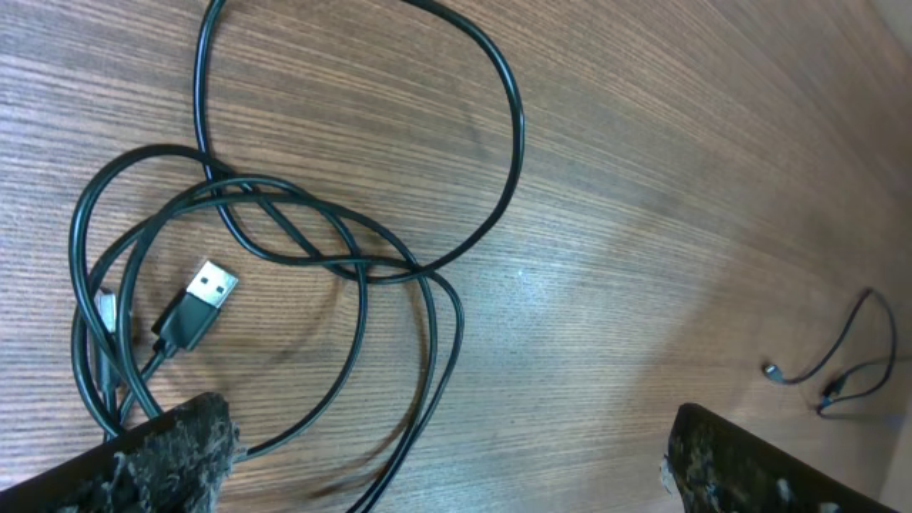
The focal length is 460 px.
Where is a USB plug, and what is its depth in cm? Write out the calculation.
Pixel: (188, 318)
Edges: (163, 351), (223, 271)
Size in pixels = √((223 − 163)² + (351 − 271)²) = 100 px
True size ≈ 3.3 cm
Distance from the camera = focal length × true size / size in pixels = 460 × 3.3 / 100 = 15.2 cm
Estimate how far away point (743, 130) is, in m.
0.329
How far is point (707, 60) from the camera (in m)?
0.294
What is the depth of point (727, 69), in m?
0.306
